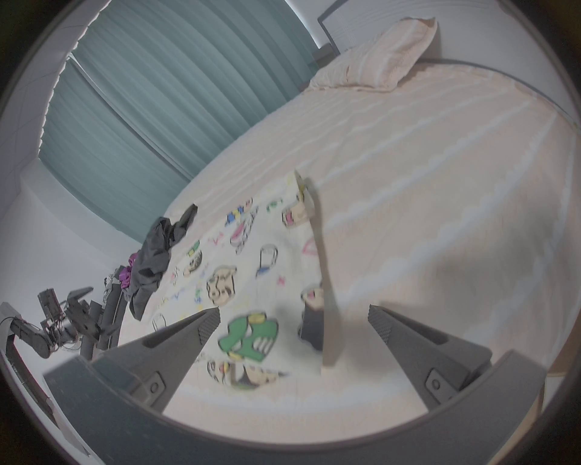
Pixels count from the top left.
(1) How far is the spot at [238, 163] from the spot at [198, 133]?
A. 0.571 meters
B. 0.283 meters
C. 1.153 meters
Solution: C.
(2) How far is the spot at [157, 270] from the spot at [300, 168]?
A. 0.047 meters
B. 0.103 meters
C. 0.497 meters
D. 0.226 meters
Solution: C.
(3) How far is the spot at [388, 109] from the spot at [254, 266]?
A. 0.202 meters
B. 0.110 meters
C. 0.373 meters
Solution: C.
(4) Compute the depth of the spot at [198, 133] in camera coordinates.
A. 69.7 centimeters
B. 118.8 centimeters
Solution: B.
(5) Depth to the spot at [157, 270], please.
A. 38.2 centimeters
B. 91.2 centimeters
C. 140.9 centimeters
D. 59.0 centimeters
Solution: A.
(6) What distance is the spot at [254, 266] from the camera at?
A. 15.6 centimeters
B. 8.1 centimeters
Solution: A.
